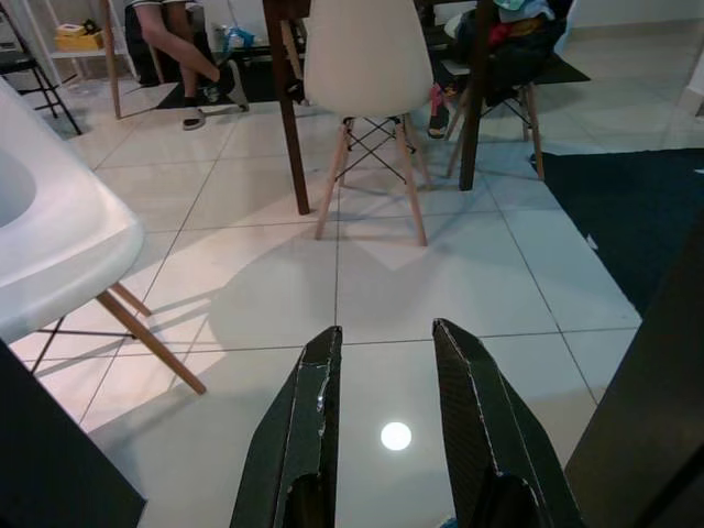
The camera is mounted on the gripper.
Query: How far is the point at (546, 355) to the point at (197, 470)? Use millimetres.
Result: about 750 millimetres
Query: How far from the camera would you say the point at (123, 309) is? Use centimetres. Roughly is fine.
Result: about 83 centimetres
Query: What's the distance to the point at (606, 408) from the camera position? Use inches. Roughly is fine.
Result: about 24 inches
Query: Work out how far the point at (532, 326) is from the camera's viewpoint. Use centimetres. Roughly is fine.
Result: about 105 centimetres
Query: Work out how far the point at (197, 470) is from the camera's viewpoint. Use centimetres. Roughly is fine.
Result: about 84 centimetres
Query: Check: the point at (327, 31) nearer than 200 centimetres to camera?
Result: yep
